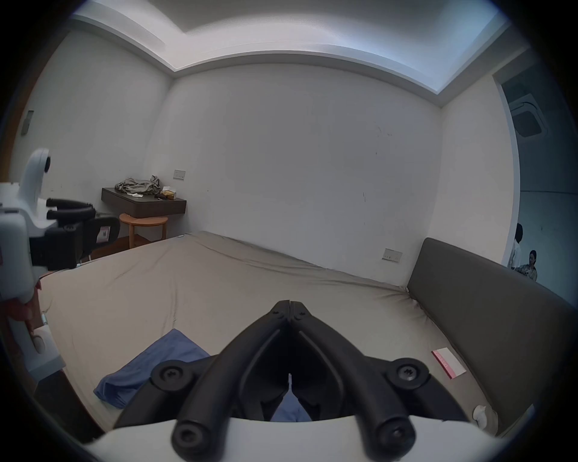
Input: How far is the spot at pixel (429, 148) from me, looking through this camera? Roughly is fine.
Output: The distance between the lens and the spot at pixel (429, 148) is 4 feet.
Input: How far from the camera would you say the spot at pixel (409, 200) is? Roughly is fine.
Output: The spot at pixel (409, 200) lies at roughly 4 feet from the camera.
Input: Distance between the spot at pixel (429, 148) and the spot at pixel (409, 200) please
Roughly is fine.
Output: The actual distance between the spot at pixel (429, 148) and the spot at pixel (409, 200) is close to 2 feet.
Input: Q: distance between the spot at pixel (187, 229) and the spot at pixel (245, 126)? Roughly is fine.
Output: The spot at pixel (187, 229) and the spot at pixel (245, 126) sit about 4 feet from each other.
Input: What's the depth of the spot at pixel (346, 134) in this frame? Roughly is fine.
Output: The spot at pixel (346, 134) lies at roughly 4 feet from the camera.
